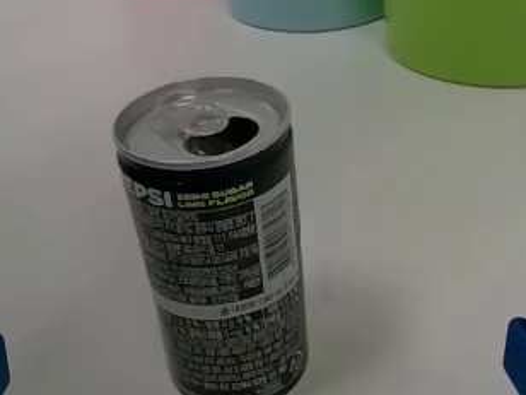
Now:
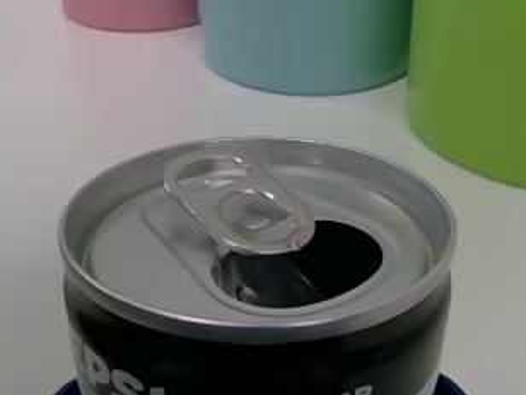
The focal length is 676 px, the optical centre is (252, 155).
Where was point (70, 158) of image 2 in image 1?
[124, 83]
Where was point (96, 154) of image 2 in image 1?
[144, 80]
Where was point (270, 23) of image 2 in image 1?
out of view
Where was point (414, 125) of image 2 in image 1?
[390, 49]
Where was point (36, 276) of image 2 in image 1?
[101, 154]
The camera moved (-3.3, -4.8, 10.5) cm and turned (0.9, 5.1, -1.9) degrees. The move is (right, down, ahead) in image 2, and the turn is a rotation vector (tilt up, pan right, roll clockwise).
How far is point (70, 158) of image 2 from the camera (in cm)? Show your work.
Same point in image 1: (124, 83)
Lens distortion: small
With the camera's turn undone = (124, 83) rotated by (-0.9, -5.1, 1.9) degrees = (63, 87)
Shift in y = 87 - 158 = -71 px
Pixels from centre = 87 - 155 = -68 px
Depth = (focal length * move down - pixels from centre * move ahead) / shift = (676 * (-4.8) - (-68) * 10.5) / (-71) = (-3244.8 - (-714)) / (-71) = -2530.8 / (-71) = 35.6 cm
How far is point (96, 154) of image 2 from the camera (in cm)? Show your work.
Same point in image 1: (144, 80)
Lens distortion: small
With the camera's turn undone = (144, 80) rotated by (-0.9, -5.1, 1.9) degrees = (84, 85)
Shift in y = 85 - 154 = -69 px
Pixels from centre = 85 - 155 = -70 px
Depth = (focal length * move down - pixels from centre * move ahead) / shift = (676 * (-4.8) - (-70) * 10.5) / (-69) = (-3244.8 - (-735)) / (-69) = -2509.8 / (-69) = 36.4 cm
